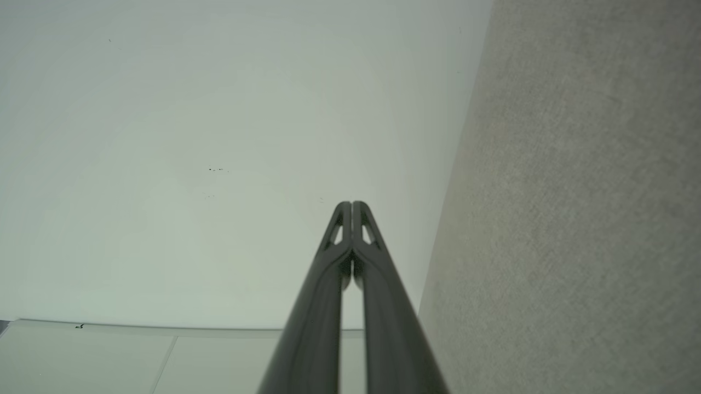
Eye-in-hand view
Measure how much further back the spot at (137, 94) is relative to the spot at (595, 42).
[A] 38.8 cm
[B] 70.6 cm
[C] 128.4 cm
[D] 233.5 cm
A
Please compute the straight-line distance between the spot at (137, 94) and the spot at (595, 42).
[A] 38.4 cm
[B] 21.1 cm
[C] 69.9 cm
C
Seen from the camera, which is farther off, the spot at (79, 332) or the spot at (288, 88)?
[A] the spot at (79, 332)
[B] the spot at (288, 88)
A
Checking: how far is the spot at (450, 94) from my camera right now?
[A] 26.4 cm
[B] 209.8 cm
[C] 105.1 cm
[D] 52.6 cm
D
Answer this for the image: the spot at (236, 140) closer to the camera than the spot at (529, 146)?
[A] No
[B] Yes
A
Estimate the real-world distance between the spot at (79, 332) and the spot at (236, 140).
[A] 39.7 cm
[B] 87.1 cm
B
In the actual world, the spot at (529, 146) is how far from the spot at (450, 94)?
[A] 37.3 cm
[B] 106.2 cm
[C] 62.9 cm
A
